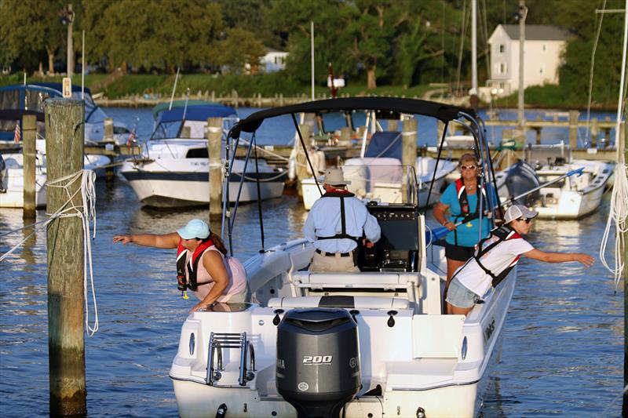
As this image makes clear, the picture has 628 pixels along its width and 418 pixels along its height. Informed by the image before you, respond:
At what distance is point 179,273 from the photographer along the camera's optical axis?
29.0 feet

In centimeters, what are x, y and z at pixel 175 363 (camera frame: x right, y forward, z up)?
(-101, 812, -113)

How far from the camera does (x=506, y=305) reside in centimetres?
1100

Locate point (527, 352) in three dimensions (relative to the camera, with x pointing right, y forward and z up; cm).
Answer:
(238, 1245, -161)

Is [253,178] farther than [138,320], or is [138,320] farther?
[253,178]

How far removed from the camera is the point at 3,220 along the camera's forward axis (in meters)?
22.6

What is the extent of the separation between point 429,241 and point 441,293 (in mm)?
620

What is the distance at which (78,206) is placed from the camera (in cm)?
870

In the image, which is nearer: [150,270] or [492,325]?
[492,325]

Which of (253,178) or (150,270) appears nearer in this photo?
(150,270)

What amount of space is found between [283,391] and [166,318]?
6.71 m

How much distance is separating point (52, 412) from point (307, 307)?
7.83ft

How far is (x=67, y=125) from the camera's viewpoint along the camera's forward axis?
867 centimetres

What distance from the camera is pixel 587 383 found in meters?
11.2

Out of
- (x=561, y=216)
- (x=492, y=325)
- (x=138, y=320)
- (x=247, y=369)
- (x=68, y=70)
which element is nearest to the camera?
(x=247, y=369)

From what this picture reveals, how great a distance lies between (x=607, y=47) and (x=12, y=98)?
179ft

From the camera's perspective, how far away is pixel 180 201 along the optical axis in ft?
83.3

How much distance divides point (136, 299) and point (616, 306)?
21.2 feet

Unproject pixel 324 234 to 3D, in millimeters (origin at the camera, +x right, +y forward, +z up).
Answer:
(92, 9672, -218)

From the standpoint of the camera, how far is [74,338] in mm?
8789

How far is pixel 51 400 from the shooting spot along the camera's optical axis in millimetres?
8953

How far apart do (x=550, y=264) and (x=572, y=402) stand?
785 cm

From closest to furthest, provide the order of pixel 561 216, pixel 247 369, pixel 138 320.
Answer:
pixel 247 369 → pixel 138 320 → pixel 561 216
